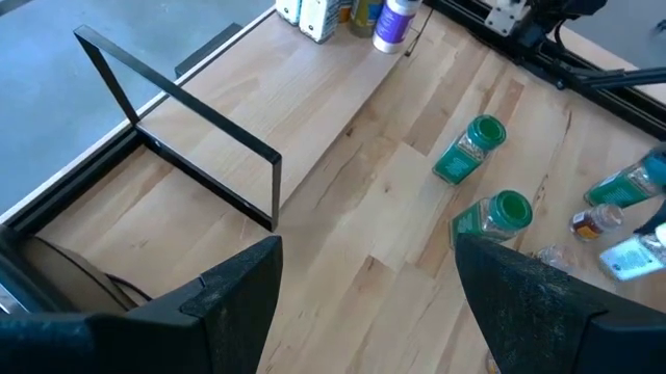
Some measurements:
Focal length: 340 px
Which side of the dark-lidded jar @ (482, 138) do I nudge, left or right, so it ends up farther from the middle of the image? left
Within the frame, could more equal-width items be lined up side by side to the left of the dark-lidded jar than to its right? yes
